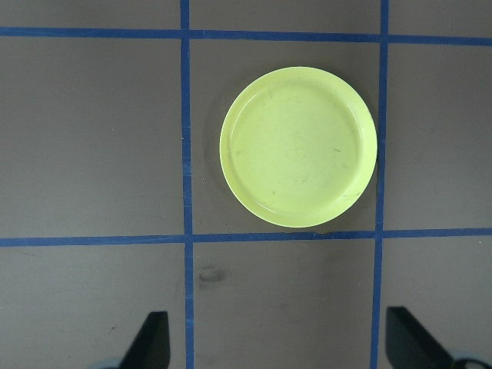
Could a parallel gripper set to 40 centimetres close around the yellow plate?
Yes.

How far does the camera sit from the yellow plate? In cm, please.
43.0

